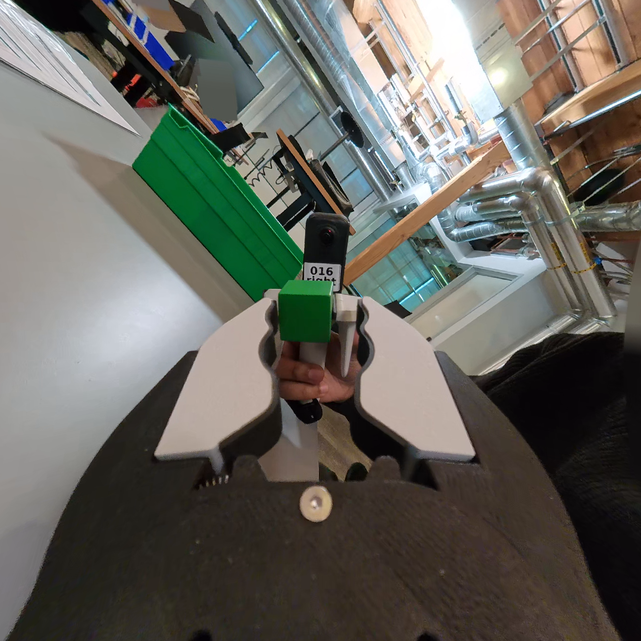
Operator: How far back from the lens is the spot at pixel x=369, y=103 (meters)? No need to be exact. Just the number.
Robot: 4.59
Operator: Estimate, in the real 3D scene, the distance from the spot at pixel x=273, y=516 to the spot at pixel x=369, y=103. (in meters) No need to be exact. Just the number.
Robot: 5.94
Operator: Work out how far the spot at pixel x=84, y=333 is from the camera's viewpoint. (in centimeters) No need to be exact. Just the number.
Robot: 16
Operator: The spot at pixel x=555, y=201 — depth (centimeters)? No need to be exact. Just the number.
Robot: 215
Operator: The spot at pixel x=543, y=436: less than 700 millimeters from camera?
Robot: Yes.
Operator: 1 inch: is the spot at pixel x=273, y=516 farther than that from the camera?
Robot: Yes.
